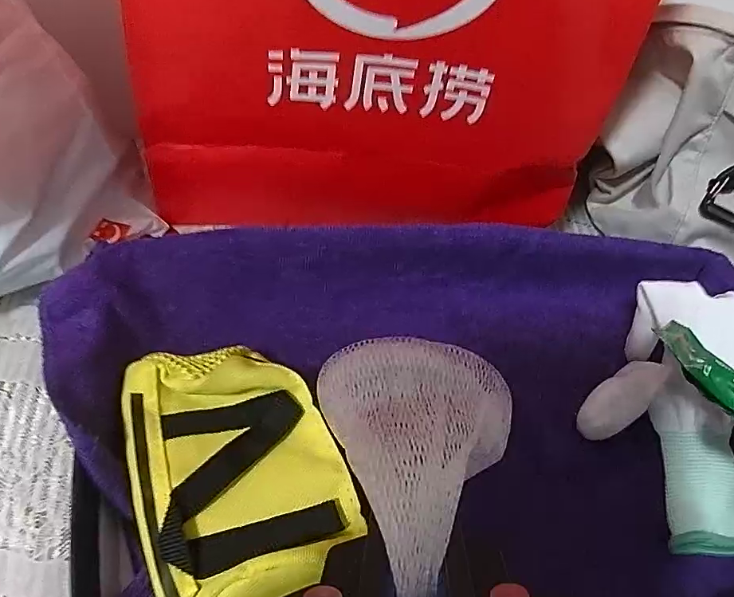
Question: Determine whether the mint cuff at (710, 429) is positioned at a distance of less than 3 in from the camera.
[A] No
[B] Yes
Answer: A

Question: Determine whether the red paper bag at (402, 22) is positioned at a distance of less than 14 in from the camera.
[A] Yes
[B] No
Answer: A

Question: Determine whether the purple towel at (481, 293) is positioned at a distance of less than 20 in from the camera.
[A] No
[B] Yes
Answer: B

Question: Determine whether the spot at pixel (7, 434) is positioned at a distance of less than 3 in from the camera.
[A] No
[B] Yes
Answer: A

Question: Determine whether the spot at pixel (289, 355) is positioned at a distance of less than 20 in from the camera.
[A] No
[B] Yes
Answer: B

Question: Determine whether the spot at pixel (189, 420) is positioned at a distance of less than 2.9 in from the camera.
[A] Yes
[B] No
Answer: B

